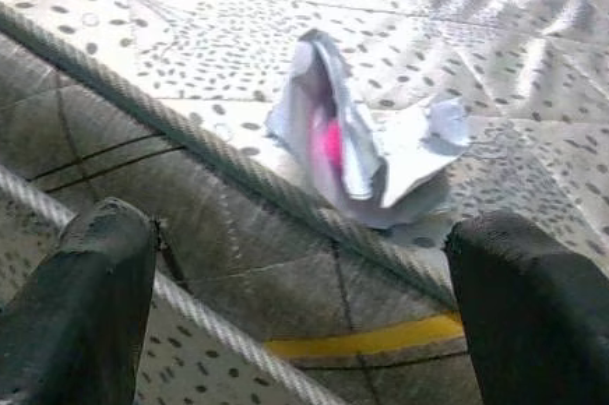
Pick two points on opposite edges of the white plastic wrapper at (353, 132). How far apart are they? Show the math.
True size ≈ 6.4 cm
Edge pixels: (282, 97), (436, 174)
Apparent size = √((436 - 282)² + (174 - 97)²) = 172 px
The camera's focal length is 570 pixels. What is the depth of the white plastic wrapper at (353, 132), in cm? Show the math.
Distance from the camera = focal length · true size / apparent size = 570 · 6.4 / 172 = 21.2 cm
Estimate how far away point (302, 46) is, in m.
0.222
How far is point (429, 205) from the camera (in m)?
0.223
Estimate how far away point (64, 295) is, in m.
0.067
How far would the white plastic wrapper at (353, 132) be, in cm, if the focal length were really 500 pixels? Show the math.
Distance from the camera = focal length · true size / apparent size = 500 · 6.4 / 172 = 18.6 cm
